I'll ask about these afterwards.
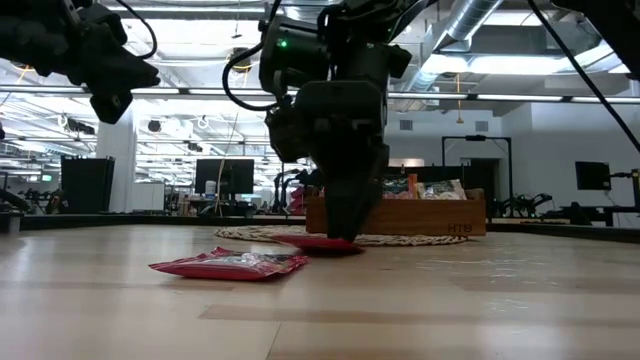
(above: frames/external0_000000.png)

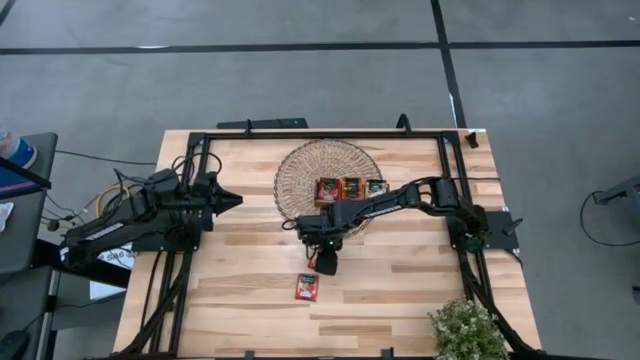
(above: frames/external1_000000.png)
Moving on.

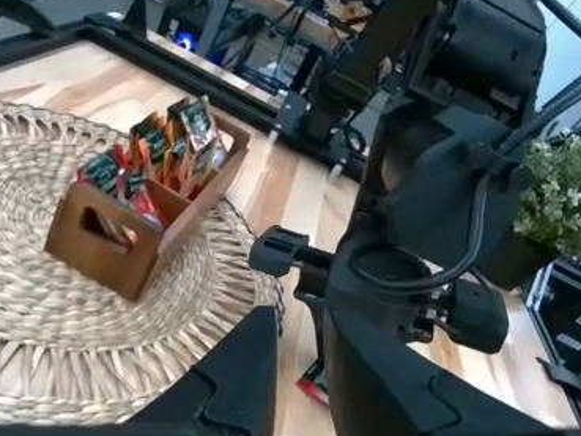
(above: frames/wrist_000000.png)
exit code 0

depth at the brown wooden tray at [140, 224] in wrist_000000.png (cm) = 33.8
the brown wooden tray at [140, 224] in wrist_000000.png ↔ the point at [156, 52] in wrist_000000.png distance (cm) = 53.2
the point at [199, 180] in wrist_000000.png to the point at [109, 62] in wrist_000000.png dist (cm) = 36.6
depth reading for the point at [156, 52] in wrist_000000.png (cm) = 79.0
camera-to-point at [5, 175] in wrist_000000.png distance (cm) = 40.7
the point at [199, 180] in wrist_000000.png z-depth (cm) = 44.8
